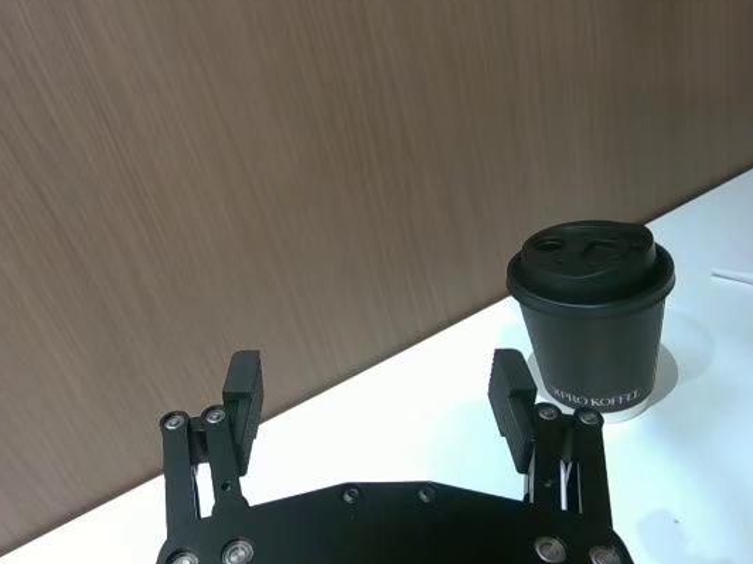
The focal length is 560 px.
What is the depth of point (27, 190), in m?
0.316
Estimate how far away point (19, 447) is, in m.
0.357
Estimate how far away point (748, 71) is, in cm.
53.7
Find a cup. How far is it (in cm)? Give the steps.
Pixel: (590, 317)
Endpoints: (524, 317), (663, 317)
Apparent size = 663 - 524 = 139 px
True size ~ 7.3 cm
Depth = focal length * true size / apparent size = 560 * 7.3 / 139 = 29.4 cm
